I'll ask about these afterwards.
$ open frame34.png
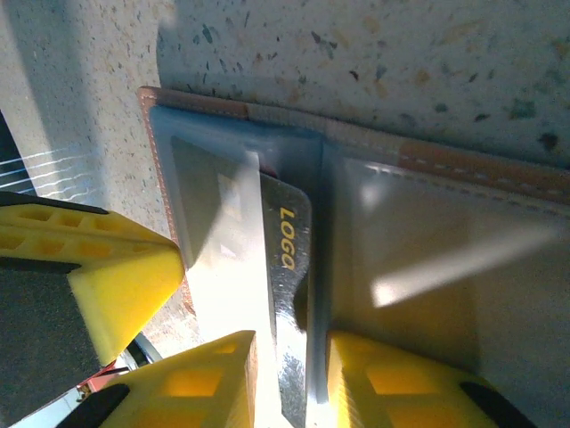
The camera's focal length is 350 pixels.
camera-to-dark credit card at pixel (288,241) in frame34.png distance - 3.1 inches
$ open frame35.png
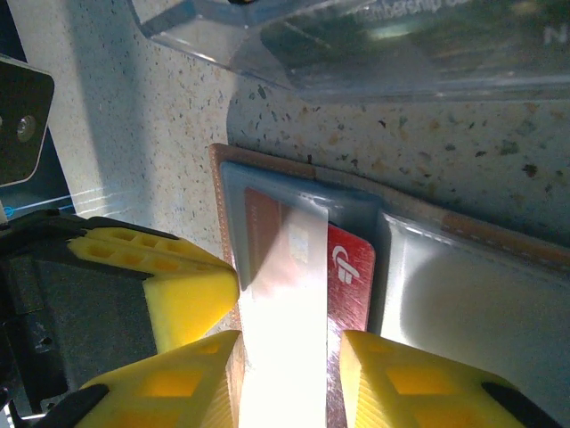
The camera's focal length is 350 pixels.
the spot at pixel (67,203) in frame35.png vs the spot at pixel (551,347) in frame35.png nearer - the spot at pixel (551,347) in frame35.png
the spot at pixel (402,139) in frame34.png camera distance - 2.5 inches
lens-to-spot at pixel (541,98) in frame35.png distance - 2.4 inches
